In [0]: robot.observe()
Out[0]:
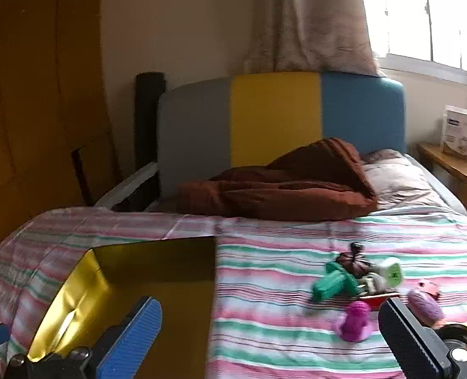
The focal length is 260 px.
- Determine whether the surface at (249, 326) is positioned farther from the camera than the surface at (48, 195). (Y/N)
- N
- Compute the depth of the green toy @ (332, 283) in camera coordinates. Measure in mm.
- approximately 340 millimeters
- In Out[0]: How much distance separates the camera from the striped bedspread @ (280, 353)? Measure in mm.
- approximately 271 millimeters
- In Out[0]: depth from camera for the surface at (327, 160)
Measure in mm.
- approximately 658 millimeters
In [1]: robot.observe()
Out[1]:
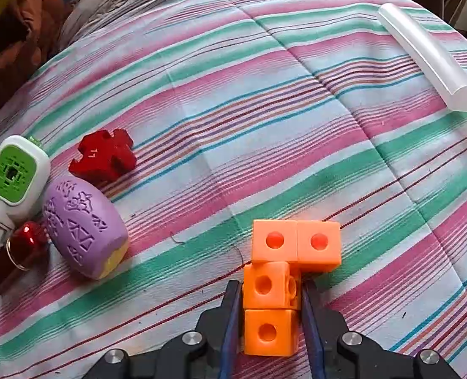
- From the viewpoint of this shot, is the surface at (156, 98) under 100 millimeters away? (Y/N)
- N
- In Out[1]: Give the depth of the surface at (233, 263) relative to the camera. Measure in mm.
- approximately 124 millimeters
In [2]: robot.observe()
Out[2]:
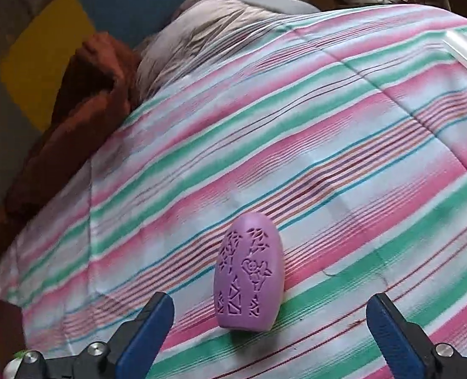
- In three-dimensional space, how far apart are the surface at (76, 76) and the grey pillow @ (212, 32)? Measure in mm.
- approximately 261 millimeters
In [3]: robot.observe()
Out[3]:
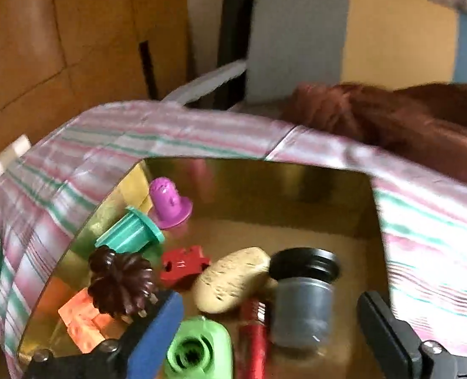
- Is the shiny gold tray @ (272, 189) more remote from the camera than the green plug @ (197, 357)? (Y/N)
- Y
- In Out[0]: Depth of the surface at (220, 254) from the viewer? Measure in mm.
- approximately 479 millimeters
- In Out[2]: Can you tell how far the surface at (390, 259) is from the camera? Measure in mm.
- approximately 129 millimeters
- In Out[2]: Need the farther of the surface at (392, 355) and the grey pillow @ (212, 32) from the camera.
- the grey pillow @ (212, 32)
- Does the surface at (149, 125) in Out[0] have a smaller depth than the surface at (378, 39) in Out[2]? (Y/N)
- N
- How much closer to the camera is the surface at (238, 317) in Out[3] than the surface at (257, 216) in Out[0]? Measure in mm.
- 400 millimeters
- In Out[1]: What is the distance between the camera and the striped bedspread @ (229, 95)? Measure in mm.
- approximately 176 millimeters
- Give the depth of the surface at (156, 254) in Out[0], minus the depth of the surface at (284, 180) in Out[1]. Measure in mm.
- 319 millimeters
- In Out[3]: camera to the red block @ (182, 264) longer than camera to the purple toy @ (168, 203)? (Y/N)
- N
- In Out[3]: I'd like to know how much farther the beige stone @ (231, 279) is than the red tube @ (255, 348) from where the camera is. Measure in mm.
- approximately 41 millimeters
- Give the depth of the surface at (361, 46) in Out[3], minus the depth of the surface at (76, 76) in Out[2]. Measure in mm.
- 315 millimeters
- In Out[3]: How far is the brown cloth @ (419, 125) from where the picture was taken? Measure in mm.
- approximately 328 millimeters
